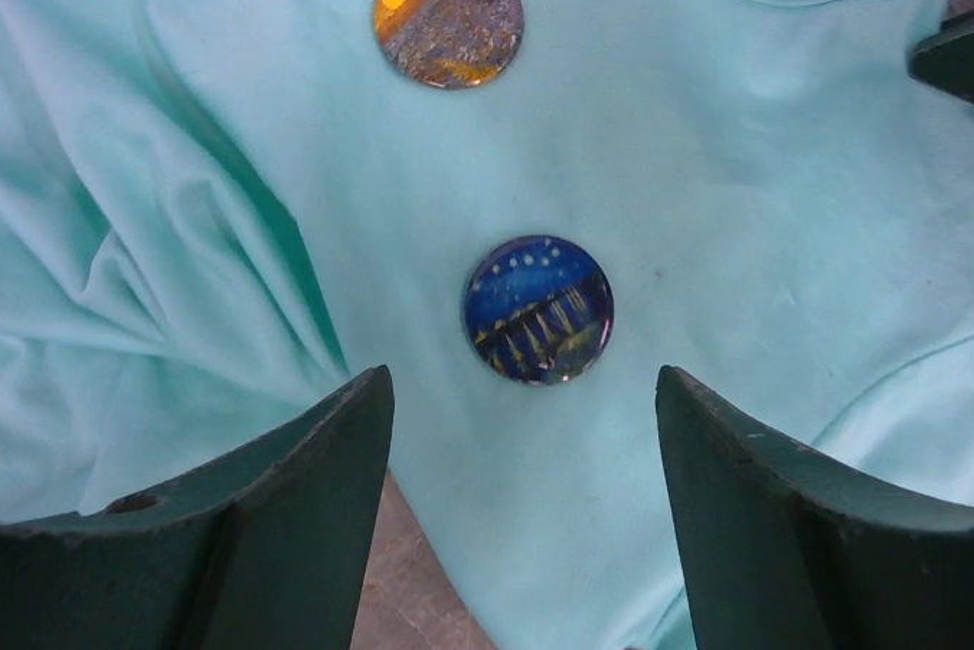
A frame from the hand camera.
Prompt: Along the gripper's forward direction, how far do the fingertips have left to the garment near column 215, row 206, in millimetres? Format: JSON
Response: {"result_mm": 41}

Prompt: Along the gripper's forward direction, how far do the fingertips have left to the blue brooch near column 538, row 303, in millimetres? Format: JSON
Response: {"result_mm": 34}

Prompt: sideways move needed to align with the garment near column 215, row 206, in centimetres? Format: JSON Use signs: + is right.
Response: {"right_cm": -7.9}

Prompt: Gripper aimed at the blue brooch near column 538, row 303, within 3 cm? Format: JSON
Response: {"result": true}

